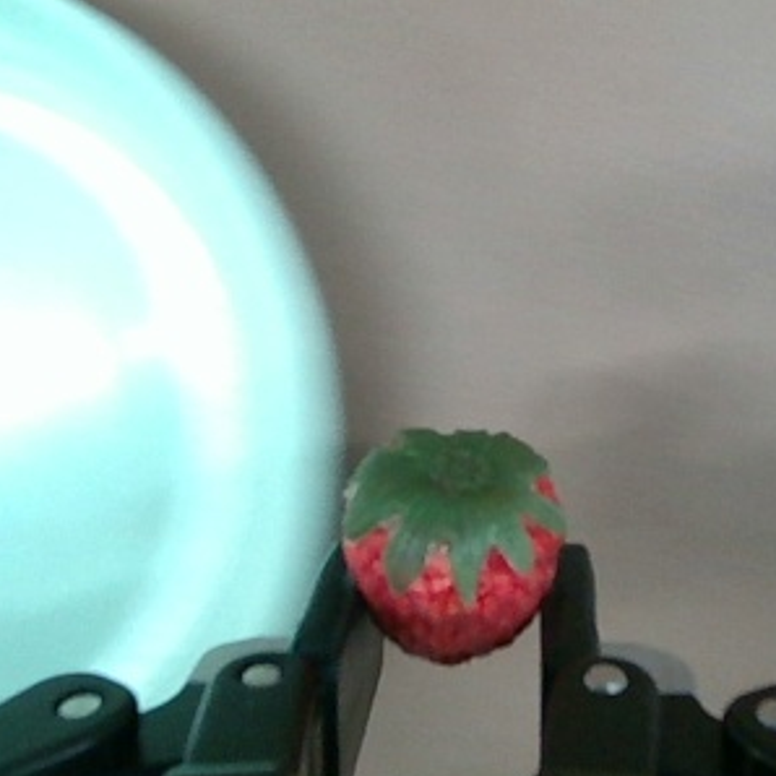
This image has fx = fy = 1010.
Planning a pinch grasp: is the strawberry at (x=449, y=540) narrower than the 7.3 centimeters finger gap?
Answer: yes
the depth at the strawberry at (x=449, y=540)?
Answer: 13.6 centimeters
